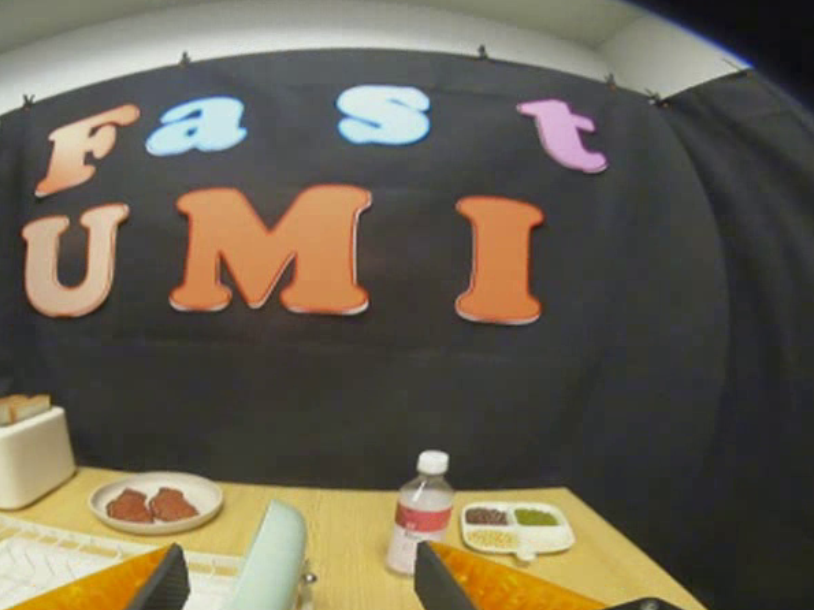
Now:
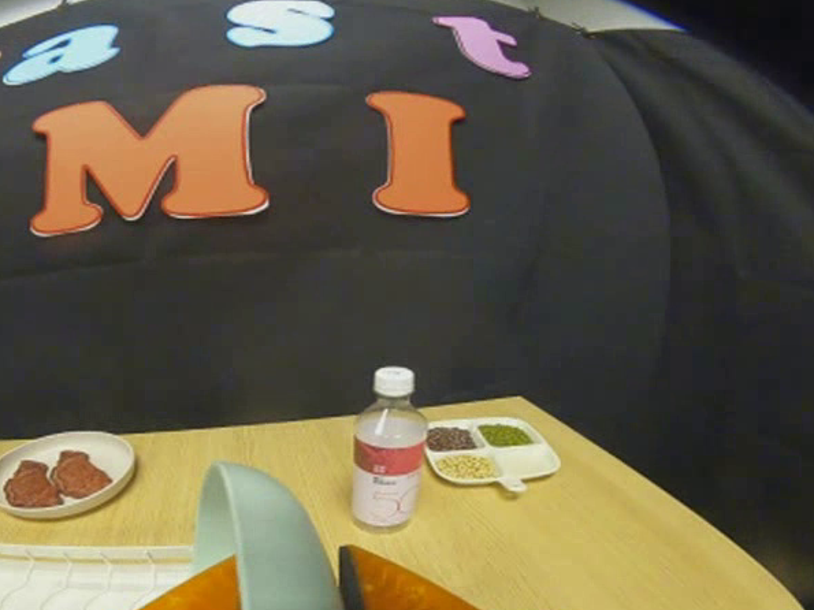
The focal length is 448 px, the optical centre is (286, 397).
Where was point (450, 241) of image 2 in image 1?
[520, 346]
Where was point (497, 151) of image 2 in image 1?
[570, 254]
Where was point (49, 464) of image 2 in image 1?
[149, 494]
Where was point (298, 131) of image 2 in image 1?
[397, 235]
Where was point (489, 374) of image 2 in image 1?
[538, 469]
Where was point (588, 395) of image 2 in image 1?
[635, 495]
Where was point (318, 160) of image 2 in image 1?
[411, 271]
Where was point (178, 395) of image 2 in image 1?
[269, 457]
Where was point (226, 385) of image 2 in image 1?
[311, 454]
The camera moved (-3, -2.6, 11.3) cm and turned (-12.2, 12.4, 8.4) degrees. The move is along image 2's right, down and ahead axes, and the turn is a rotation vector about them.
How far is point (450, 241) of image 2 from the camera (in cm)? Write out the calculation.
Same point in image 1: (520, 346)
Lens distortion: too large to triangulate
Depth by eye ≈ 60.0 cm
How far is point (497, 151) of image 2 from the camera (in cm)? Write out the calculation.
Same point in image 1: (570, 254)
Lens distortion: too large to triangulate
Depth by eye ≈ 53.6 cm
